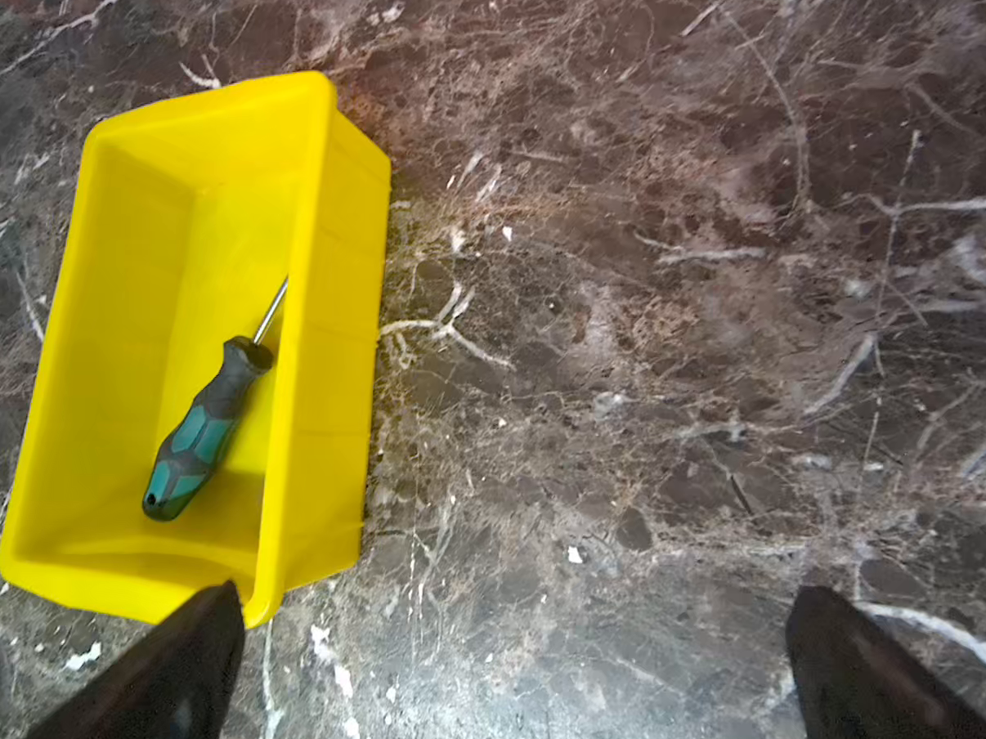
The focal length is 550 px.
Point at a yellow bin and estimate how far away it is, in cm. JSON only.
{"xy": [235, 188], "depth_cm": 35.5}
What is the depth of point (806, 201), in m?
0.252
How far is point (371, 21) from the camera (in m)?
0.366
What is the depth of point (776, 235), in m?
0.253
